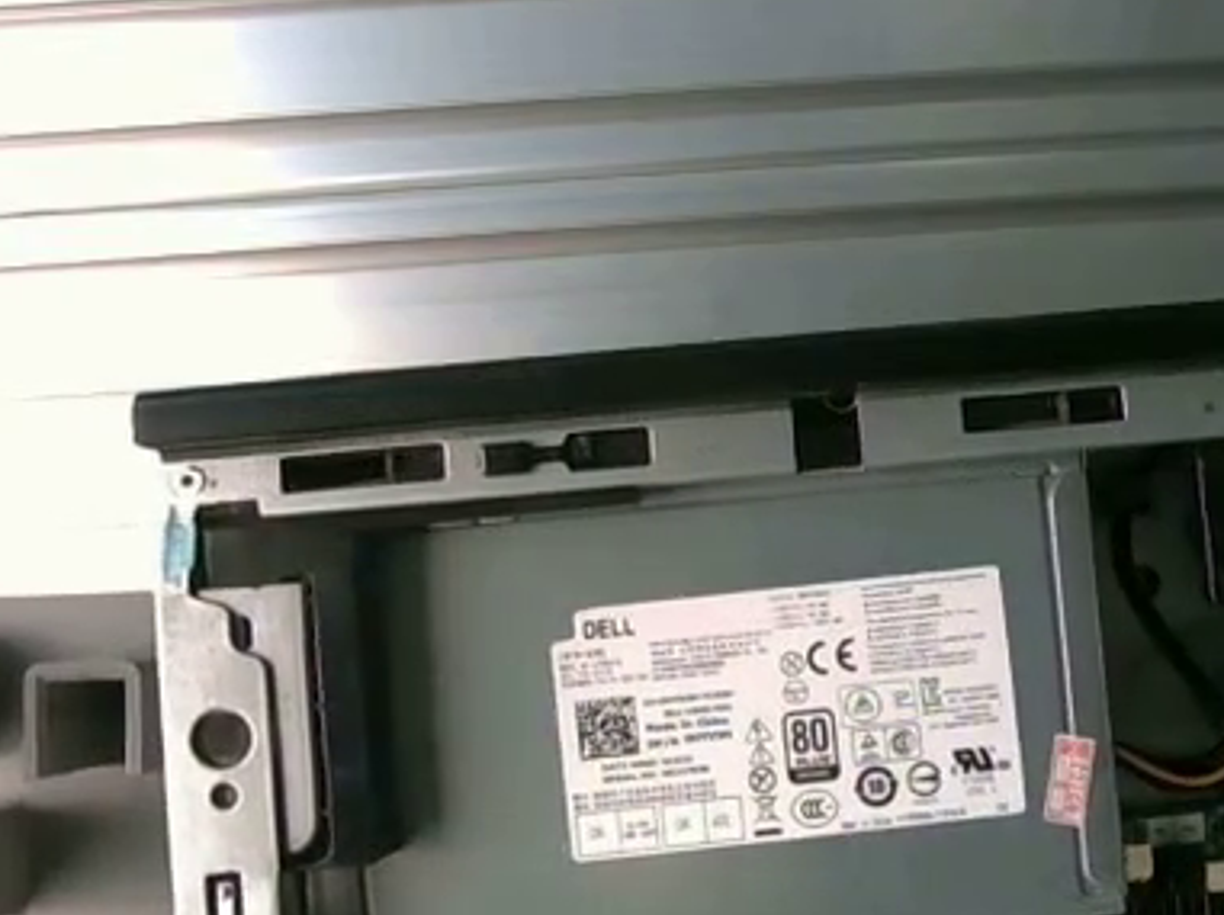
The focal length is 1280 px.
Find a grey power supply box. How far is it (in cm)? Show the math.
Location: (618, 791)
Edge pixels: (394, 751), (1104, 684)
Size in pixels = √((1104 - 394)² + (751 - 684)²) = 713 px
True size ≈ 12.1 cm
Depth = focal length × true size / size in pixels = 1280 × 12.1 / 713 = 21.7 cm
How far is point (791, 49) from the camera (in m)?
0.381
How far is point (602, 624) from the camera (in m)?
0.217
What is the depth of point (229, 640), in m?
0.201
